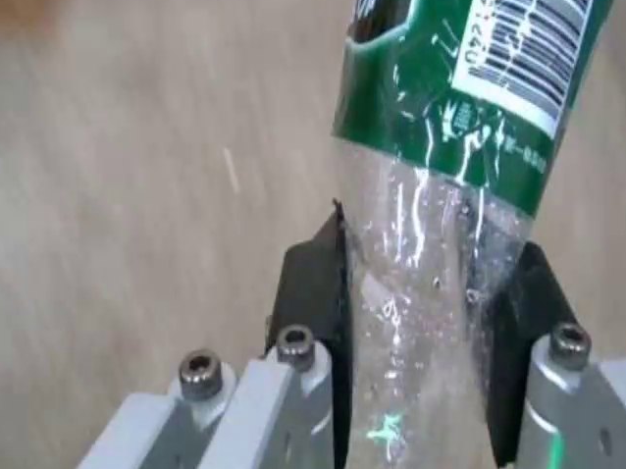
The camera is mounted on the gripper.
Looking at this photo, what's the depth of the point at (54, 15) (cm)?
58.9 cm
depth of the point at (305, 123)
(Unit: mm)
493 mm
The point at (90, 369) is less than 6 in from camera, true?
no
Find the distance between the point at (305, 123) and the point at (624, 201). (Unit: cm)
31.6 cm
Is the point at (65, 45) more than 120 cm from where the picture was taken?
no
